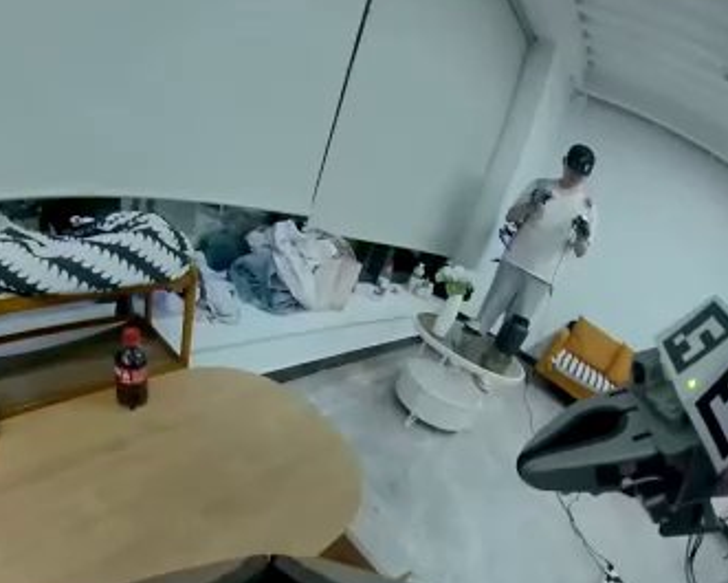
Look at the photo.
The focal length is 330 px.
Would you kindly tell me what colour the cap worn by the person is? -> The person's cap is black.
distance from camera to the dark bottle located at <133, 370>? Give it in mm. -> 468
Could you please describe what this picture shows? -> The picture shows a tilted view of a room with a wooden table in front, a pile of fabric on a ledge, a round white side table with flowers, and a person standing by the wall holding devices in both hands.
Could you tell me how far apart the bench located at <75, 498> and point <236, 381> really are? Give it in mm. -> 437
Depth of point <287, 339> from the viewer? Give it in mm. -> 1400
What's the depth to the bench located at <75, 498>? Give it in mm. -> 287
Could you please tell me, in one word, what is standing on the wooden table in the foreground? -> Bottle
